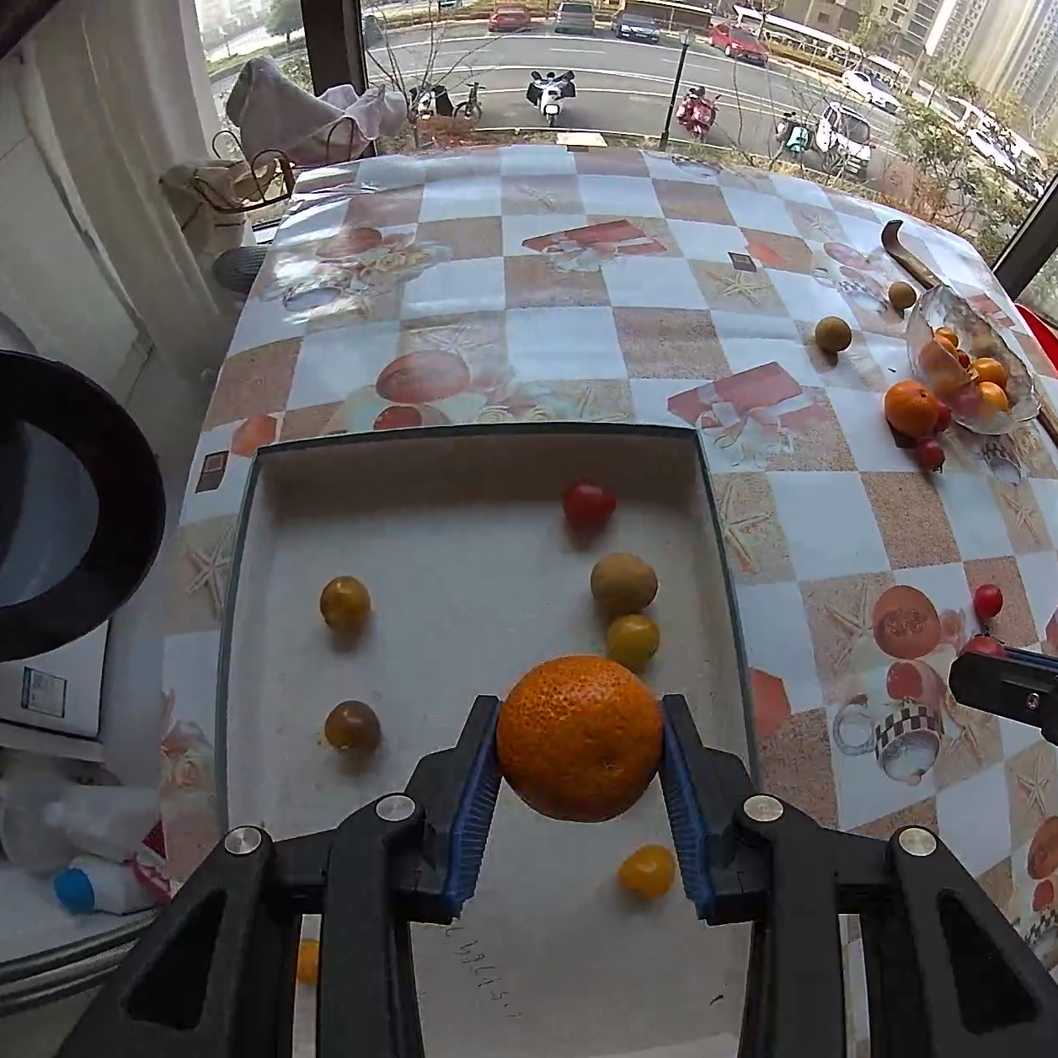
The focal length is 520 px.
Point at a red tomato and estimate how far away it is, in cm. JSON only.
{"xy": [586, 504], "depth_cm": 22.8}
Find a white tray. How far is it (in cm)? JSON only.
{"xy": [591, 994], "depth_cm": 16.6}
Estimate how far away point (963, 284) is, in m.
0.389
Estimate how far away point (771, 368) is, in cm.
29.5
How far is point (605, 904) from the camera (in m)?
0.182
